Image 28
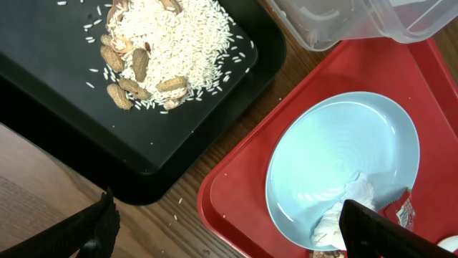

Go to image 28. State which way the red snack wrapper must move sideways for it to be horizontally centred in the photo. left
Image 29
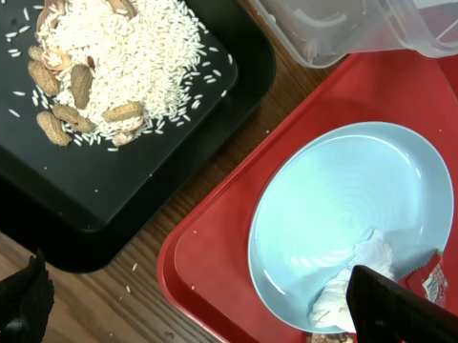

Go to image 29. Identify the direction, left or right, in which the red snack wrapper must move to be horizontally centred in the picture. left
